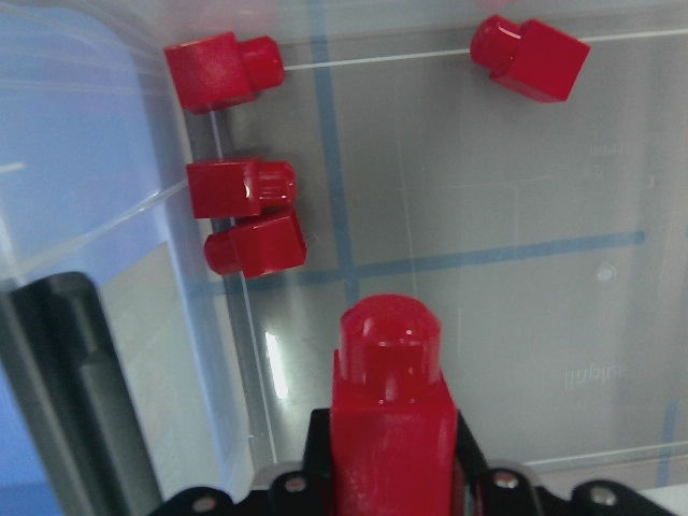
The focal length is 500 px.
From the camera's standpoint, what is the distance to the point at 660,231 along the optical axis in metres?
0.340

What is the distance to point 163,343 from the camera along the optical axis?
241mm

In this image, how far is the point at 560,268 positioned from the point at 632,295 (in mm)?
59

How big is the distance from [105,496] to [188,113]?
210 millimetres

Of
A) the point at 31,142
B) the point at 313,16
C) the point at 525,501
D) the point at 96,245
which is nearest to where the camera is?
the point at 525,501

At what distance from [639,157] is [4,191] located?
0.344 meters

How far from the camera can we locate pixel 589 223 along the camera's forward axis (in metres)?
0.335

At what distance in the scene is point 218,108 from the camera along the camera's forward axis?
28.6 centimetres

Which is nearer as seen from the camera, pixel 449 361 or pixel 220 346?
pixel 220 346

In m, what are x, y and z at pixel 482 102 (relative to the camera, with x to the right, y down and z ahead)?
(0.083, -0.097, 0.307)

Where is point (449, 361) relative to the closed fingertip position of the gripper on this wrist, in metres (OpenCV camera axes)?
(0.062, 0.016, 0.200)

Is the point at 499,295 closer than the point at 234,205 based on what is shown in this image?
No

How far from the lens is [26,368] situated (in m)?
0.152

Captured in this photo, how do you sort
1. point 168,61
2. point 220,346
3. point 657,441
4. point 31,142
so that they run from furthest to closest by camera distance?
1. point 657,441
2. point 220,346
3. point 168,61
4. point 31,142

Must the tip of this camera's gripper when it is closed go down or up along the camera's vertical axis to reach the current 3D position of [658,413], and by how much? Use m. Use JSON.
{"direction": "down", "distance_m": 0.061}

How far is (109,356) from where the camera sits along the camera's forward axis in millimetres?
162

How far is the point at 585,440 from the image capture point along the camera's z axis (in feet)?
1.275

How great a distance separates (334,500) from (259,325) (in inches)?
9.52

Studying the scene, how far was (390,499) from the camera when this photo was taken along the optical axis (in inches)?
4.21

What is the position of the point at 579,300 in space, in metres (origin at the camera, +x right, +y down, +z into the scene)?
(0.165, 0.029, 0.352)

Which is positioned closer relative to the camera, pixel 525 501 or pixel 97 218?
pixel 525 501

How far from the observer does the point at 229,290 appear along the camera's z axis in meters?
0.332

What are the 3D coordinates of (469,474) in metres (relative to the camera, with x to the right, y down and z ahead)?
(0.029, 0.051, 0.118)

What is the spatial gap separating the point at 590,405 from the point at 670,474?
10.4 cm

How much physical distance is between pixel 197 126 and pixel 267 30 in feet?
0.226

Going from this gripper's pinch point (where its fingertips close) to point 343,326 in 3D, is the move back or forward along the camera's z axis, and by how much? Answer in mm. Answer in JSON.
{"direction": "back", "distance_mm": 28}

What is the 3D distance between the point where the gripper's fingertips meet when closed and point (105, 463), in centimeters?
9.5
